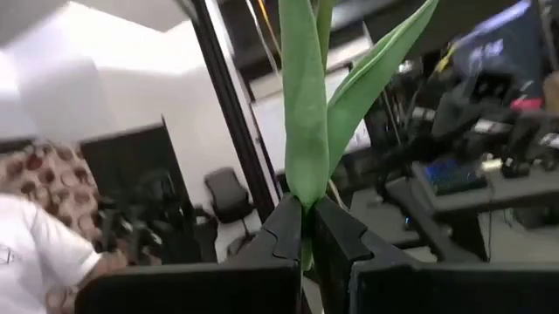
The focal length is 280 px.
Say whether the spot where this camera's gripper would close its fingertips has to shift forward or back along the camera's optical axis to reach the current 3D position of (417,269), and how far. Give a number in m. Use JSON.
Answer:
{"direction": "back", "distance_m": 0.073}

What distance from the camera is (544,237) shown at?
0.86m

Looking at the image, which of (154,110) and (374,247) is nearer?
(374,247)

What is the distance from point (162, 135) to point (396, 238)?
215.2 centimetres

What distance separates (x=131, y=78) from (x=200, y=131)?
34.05 inches

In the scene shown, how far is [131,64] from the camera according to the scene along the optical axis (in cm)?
277.4

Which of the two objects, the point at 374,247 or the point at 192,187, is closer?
the point at 374,247

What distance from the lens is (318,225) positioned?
0.09 metres

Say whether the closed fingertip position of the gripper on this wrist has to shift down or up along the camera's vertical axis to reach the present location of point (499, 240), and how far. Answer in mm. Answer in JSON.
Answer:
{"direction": "down", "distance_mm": 241}

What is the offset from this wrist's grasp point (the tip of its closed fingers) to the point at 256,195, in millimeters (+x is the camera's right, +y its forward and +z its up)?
(-75, 545, -69)

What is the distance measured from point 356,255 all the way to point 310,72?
6.1cm

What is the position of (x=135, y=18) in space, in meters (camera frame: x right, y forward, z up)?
(-1.469, 2.778, 1.374)

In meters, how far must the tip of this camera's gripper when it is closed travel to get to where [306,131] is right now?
0.03

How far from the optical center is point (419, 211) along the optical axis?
0.69m

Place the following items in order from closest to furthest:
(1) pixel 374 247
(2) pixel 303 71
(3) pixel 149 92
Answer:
(1) pixel 374 247
(2) pixel 303 71
(3) pixel 149 92

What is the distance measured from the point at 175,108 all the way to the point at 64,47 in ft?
3.49

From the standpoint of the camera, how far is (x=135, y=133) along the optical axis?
7.641 feet

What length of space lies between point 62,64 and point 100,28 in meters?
0.47

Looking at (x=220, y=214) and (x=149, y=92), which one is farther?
(x=220, y=214)

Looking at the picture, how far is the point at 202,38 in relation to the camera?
0.62 meters

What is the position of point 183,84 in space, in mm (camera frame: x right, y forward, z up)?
(-1121, 3156, 821)

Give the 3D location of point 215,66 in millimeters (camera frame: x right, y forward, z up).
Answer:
(-153, 627, 201)

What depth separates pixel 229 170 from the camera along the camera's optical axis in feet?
11.72

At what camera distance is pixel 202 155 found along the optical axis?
3260 millimetres

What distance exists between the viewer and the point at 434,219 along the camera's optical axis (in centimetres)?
90.0

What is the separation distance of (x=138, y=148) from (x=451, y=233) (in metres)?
2.25

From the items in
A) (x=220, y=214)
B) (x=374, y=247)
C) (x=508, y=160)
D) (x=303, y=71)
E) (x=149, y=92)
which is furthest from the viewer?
(x=220, y=214)
